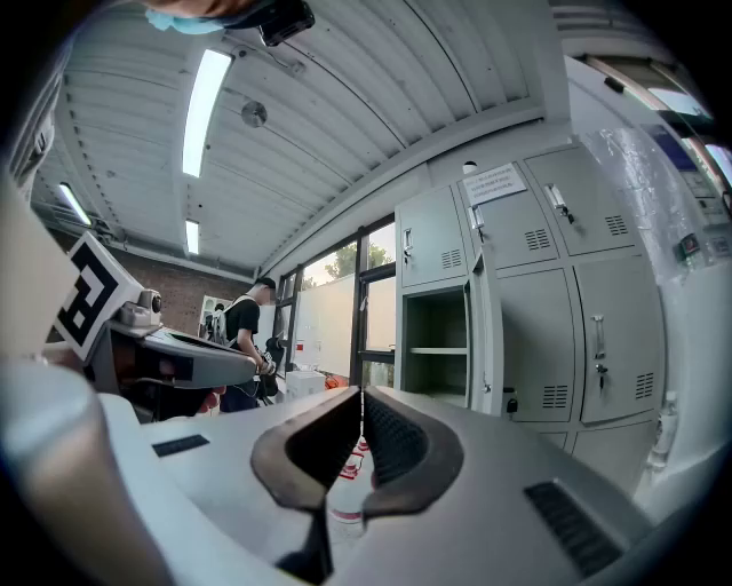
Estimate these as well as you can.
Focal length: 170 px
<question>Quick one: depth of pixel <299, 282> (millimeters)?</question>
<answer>3158</answer>
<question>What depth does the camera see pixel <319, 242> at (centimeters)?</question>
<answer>249.1</answer>
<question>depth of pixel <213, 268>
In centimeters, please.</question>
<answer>329.4</answer>
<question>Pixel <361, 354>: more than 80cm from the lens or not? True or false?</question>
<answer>true</answer>
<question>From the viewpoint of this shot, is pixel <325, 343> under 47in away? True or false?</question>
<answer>false</answer>
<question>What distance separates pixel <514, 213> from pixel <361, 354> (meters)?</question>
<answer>1.602</answer>
